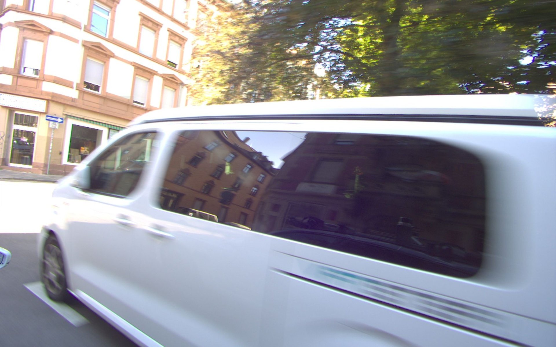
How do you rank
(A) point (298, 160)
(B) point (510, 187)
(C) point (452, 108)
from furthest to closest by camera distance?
(A) point (298, 160), (C) point (452, 108), (B) point (510, 187)

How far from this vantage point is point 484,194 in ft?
3.38

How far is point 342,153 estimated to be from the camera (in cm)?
133

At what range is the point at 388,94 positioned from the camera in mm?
1137

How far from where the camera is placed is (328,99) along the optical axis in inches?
58.1

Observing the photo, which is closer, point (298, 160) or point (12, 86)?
point (298, 160)

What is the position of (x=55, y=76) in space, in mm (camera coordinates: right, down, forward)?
(-12233, -5505, 15596)

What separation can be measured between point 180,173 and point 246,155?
580 mm

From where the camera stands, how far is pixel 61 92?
1588cm

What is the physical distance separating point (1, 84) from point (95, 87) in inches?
234

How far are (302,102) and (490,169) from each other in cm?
83

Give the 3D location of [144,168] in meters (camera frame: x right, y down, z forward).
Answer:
(-0.96, -0.09, 2.04)

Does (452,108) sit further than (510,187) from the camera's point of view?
Yes

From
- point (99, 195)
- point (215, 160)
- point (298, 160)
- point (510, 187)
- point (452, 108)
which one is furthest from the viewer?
point (99, 195)

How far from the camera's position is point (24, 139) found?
17.9 meters

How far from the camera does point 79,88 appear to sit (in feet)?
54.1

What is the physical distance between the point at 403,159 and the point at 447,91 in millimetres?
341

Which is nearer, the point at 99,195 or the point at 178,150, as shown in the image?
the point at 178,150

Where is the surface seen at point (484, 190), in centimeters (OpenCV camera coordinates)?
(80, 4, 112)

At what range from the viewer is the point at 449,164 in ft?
3.62

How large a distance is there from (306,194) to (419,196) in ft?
1.61

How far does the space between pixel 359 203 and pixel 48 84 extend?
19774 millimetres

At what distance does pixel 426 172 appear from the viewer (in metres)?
1.15
